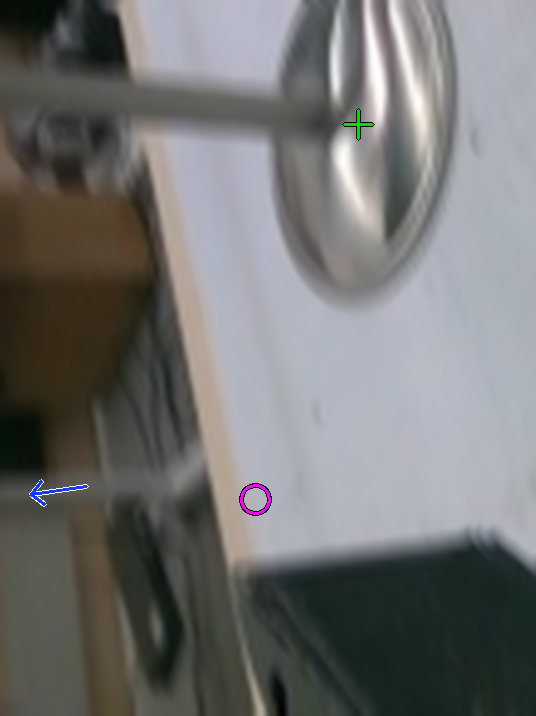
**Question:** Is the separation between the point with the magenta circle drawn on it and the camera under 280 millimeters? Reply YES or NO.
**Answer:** NO.

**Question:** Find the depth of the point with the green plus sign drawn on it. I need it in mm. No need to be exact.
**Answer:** 416 millimeters.

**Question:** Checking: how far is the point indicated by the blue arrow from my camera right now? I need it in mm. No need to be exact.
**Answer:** 1980 millimeters.

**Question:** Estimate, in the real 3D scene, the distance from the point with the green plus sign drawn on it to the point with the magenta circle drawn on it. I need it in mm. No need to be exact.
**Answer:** 193 millimeters.

